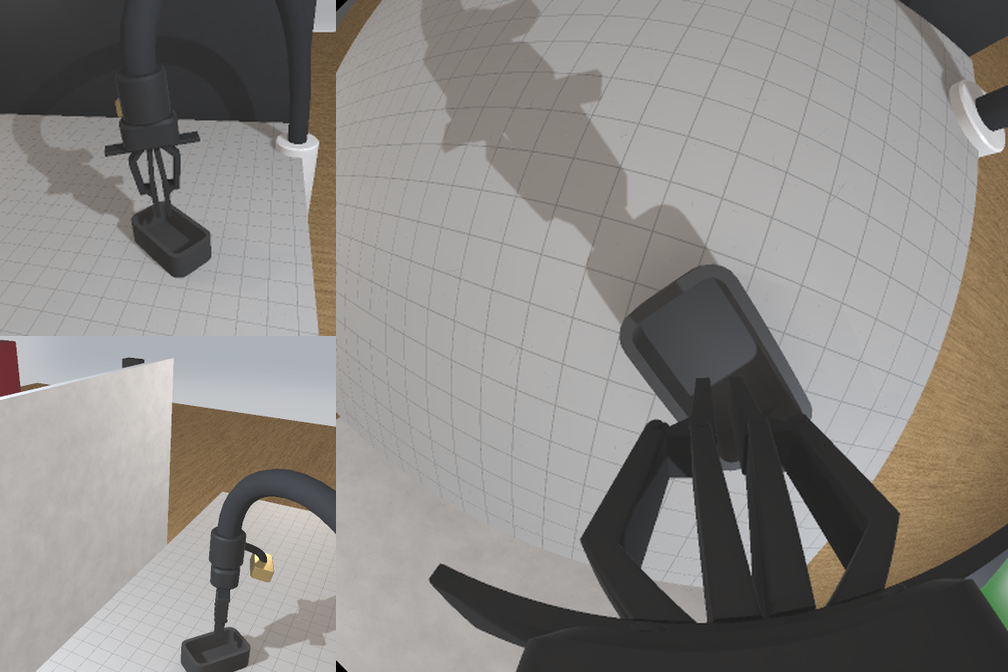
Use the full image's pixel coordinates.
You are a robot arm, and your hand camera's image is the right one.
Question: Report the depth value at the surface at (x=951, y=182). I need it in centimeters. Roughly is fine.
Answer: About 16 cm.

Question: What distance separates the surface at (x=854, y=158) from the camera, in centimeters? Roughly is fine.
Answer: About 17 cm.

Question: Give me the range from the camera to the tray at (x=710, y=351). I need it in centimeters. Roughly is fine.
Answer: About 21 cm.

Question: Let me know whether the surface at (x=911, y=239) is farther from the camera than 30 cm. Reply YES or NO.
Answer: NO.

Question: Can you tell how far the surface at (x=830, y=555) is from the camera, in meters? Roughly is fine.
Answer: About 1.10 m.

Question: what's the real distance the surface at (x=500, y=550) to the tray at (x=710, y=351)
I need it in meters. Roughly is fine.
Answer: About 0.57 m.

